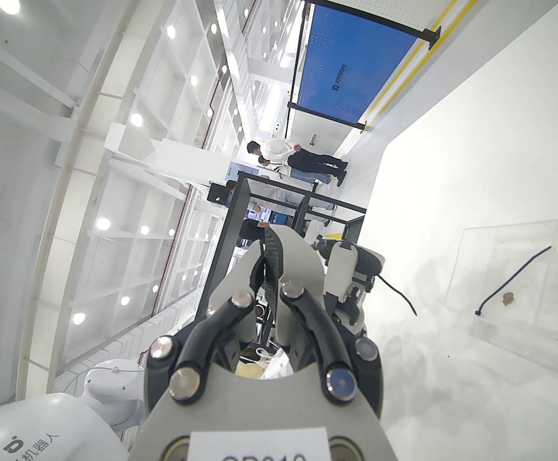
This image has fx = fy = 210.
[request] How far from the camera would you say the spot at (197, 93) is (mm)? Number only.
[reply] 5720
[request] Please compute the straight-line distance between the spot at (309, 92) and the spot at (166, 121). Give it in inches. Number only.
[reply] 152.6
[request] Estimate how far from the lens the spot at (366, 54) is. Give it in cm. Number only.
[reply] 228.2
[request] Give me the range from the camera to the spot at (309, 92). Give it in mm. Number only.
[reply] 3078
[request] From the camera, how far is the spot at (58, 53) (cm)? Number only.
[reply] 327.0
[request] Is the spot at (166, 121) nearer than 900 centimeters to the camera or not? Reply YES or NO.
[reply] YES
